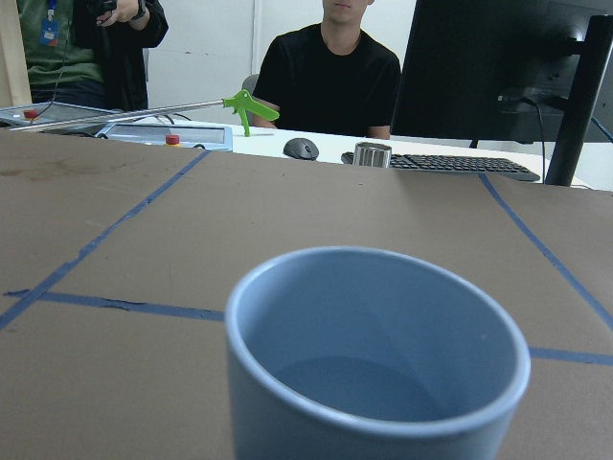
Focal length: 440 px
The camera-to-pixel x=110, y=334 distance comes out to 10.4 inches.
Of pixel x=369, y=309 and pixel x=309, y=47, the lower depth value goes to pixel x=369, y=309.
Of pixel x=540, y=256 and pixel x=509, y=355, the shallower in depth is pixel x=509, y=355.
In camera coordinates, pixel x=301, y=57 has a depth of 57.1 inches.
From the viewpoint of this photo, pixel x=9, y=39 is 48.9 inches away.
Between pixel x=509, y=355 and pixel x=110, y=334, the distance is 8.9 inches.
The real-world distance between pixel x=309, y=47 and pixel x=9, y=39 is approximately 34.6 inches.
